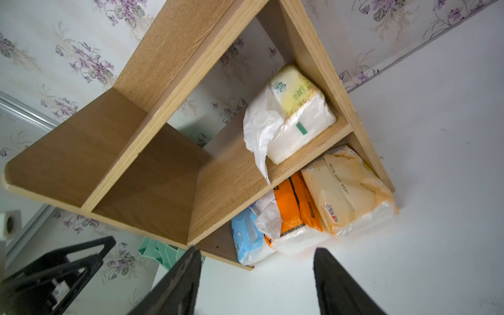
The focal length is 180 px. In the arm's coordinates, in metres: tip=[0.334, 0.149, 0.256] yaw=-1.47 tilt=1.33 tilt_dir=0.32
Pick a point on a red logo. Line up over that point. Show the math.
Red logo: at (332, 214)
Going straight down, the gripper lands at: (383, 310)
Offset right in the image: about -0.008 m
Offset up in the image: about 0.102 m
Image right, in the arm's axes = (cos(yaw), sin(yaw)) = (cos(-1.47), sin(-1.47)) = (0.101, -0.995)
Image up, in the arm's axes = (-sin(yaw), cos(yaw)) = (0.995, 0.101)
Move = offset right * image right + offset up * image up = -0.008 * (0.101, -0.995) + 0.102 * (0.995, 0.101) = (0.101, 0.018) m
Goal = tip + move = (0.334, 0.149) + (0.101, 0.018) = (0.435, 0.167) m
Length of the move = sqrt(0.101^2 + 0.018^2) = 0.103 m
Lined up before the move (within 0.02 m)? 0.103 >= 0.02, so no
